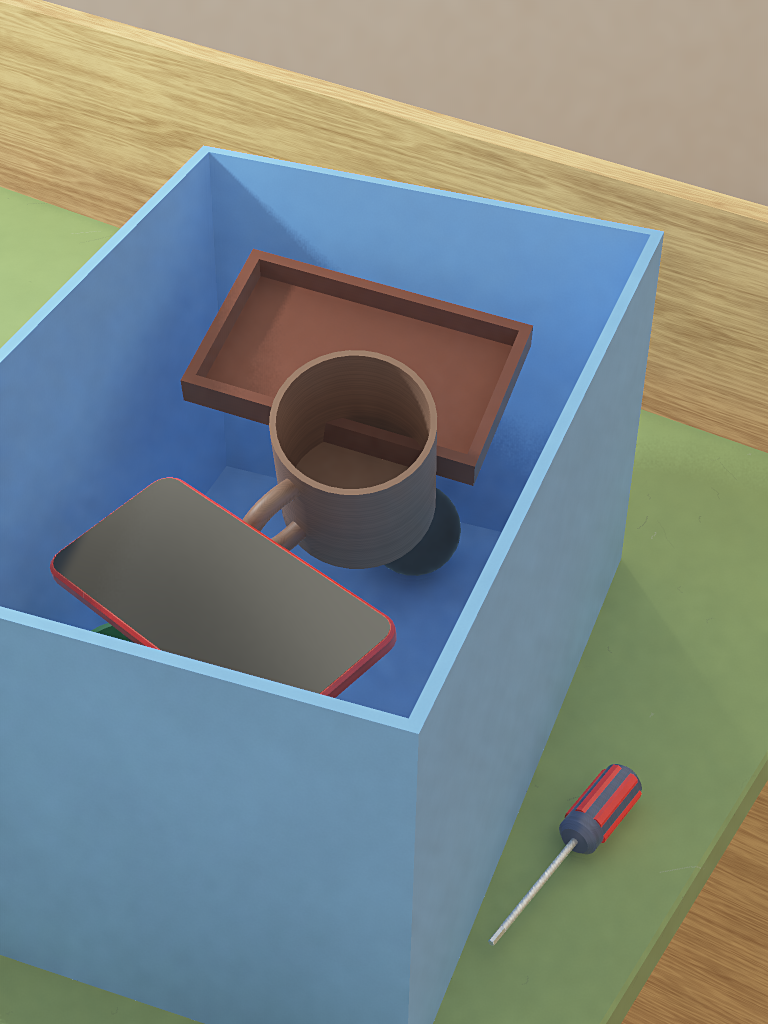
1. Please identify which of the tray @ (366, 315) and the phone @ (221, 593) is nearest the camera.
the phone
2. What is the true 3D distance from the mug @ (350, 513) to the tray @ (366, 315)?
6.3 inches
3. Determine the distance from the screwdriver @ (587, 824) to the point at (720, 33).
97.0 inches
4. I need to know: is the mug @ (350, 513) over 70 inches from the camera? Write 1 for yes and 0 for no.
0
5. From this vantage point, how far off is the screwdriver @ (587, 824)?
32.3 inches
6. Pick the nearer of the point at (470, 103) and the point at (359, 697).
the point at (359, 697)
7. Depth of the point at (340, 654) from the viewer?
27.5 inches
